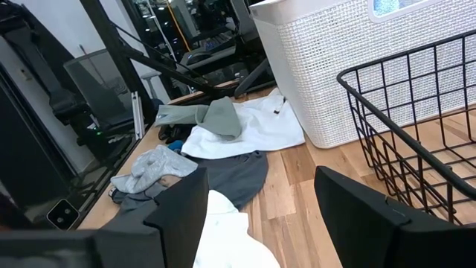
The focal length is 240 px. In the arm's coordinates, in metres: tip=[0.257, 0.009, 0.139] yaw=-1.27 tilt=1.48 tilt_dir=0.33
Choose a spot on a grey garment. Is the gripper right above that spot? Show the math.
Grey garment: pixel (216, 117)
Spot straight below the gripper: below the image
Offset right in the image ~ -0.105 m
Offset up in the image ~ 0.379 m
Image right, in the arm's axes = (cos(yaw), sin(yaw)) = (cos(-1.27), sin(-1.27)) = (0.296, -0.955)
Image up, in the arm's axes = (-sin(yaw), cos(yaw)) = (0.955, 0.296)
Move = offset right * image right + offset up * image up = -0.105 * (0.296, -0.955) + 0.379 * (0.955, 0.296) = (0.331, 0.212) m
Target = tip + move = (0.257, 0.009) + (0.331, 0.212) = (0.588, 0.221) m
Distance to move = sqrt(0.331**2 + 0.212**2) = 0.393 m
Lined up (within 0.02 m)? 0.393 >= 0.02, so no
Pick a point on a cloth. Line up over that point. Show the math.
Cloth: pixel (159, 163)
Spot straight below the gripper: below the image
Offset right in the image ~ -0.189 m
Offset up in the image ~ 0.244 m
Image right, in the arm's axes = (cos(yaw), sin(yaw)) = (cos(-1.27), sin(-1.27)) = (0.296, -0.955)
Image up, in the arm's axes = (-sin(yaw), cos(yaw)) = (0.955, 0.296)
Move = offset right * image right + offset up * image up = -0.189 * (0.296, -0.955) + 0.244 * (0.955, 0.296) = (0.177, 0.253) m
Target = tip + move = (0.257, 0.009) + (0.177, 0.253) = (0.434, 0.262) m
Distance to move = sqrt(0.177**2 + 0.253**2) = 0.309 m
Lined up before moving (within 0.02 m)? 0.309 >= 0.02, so no
